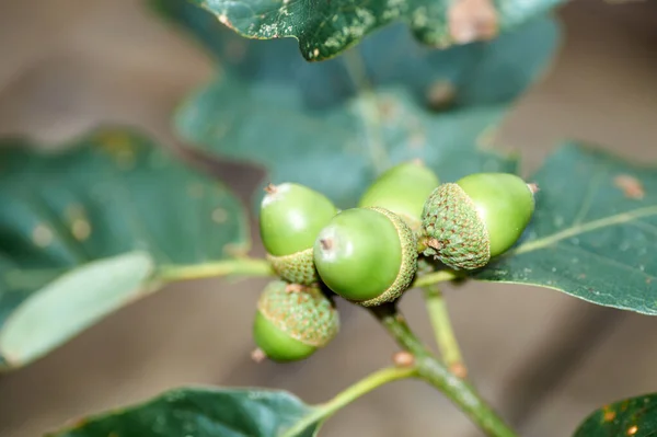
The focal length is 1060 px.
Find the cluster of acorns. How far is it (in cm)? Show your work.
Position in the image: (373, 246)
Opposite edges: (260, 299), (533, 185)
Apparent span = √((533 - 260)² + (299 - 185)²) = 296 px
Real span ≈ 5.0 cm
Distance from the camera = focal length · real span / apparent span = 1060 · 5.0 / 296 = 17.9 cm
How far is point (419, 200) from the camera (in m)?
0.186
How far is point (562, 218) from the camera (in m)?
0.205
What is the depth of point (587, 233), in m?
0.203
